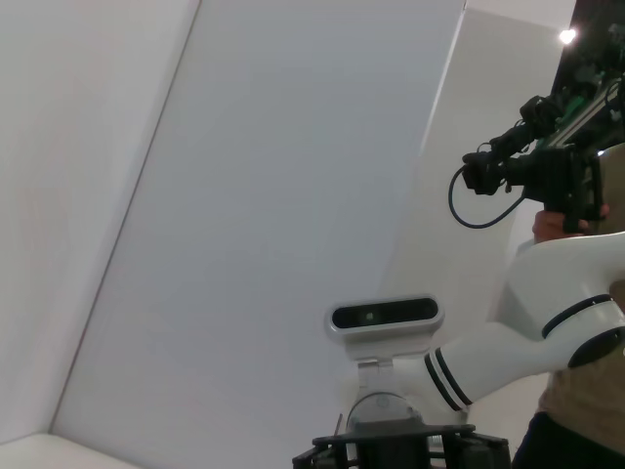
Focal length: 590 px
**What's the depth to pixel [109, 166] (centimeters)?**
It's roughly 80.8 centimeters from the lens.

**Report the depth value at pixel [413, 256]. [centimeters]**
About 173.7 centimeters from the camera.

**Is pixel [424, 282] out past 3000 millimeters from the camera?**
No

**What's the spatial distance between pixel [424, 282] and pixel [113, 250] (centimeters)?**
It's about 105.3 centimeters.

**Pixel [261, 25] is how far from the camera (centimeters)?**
Somewhere near 90.8 centimeters.

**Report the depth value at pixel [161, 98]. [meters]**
0.903 meters, roughly.

